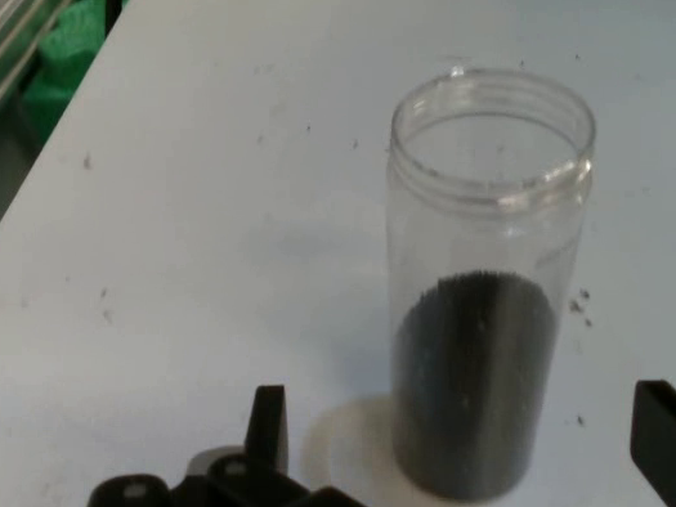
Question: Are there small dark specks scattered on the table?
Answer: Yes, small dark specks are scattered across the tabletop.

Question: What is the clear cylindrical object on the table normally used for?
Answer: Holding or storing things

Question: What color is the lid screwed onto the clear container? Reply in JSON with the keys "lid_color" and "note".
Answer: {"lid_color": null, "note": "The clear container has no lid on it; its top is open."}

Question: Estimate the real-world distance between the jar @ x=483, y=285 and pixel x=341, y=89. Tell me briefly.
Answer: About 38.1 cm, straight-line.

